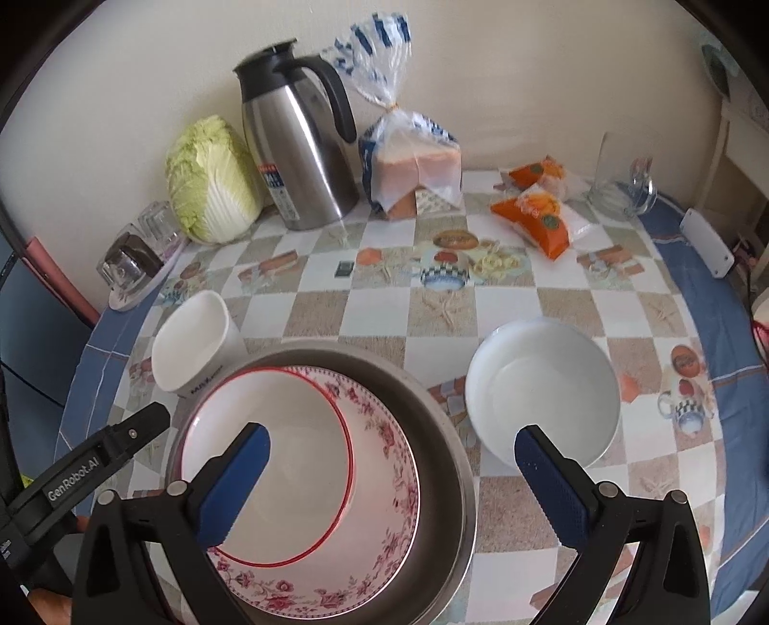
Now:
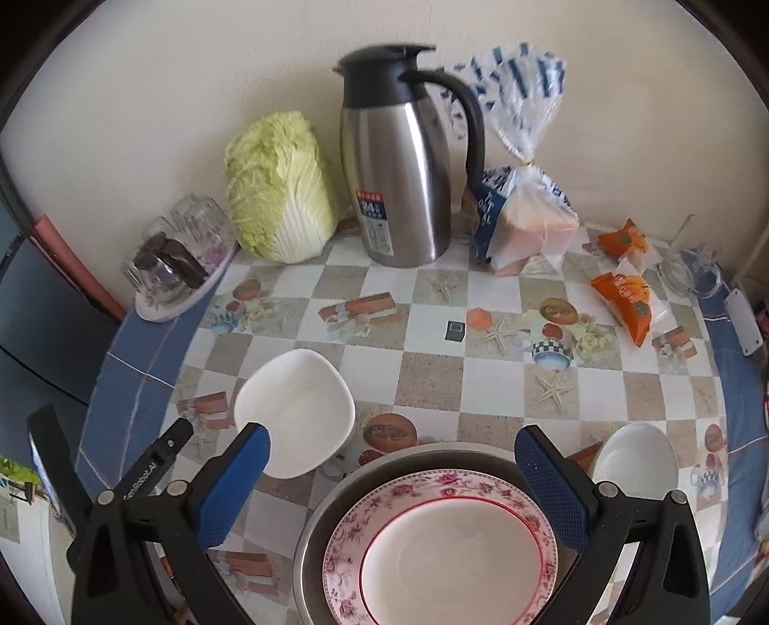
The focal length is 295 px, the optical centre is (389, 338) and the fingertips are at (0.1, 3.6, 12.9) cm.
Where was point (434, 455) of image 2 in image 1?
[280, 355]
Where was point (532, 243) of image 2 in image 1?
[408, 175]
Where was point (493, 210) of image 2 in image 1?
[367, 155]
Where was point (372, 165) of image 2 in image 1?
[268, 143]
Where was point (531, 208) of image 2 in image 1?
[402, 145]
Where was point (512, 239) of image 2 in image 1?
[385, 175]
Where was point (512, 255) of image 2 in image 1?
[393, 192]
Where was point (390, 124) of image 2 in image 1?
[275, 106]
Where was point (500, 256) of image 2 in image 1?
[382, 196]
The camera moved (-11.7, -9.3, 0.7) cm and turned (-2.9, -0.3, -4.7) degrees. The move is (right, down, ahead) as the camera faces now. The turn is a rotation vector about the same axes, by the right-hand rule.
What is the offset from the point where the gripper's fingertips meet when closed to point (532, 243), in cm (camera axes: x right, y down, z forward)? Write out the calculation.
In image 1: (408, 175)
Lens distortion: too large to triangulate
Depth by eye ≈ 28.1 cm
Right of the camera ≈ 15.4 cm
Down from the camera ≈ -10.3 cm
Offset = (right, down, depth) - fingertips = (15.4, -10.3, 28.1) - (0.1, 3.6, 12.9) = (15.3, -13.9, 15.2) cm
Between the fingers? no
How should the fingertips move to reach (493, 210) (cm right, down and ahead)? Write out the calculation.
In image 1: (367, 155)
Lens distortion: too large to triangulate
Depth by eye ≈ 28.2 cm
Right of the camera ≈ 11.1 cm
Down from the camera ≈ -13.8 cm
Offset = (right, down, depth) - fingertips = (11.1, -13.8, 28.2) - (0.1, 3.6, 12.9) = (11.0, -17.4, 15.3) cm
Between the fingers? no
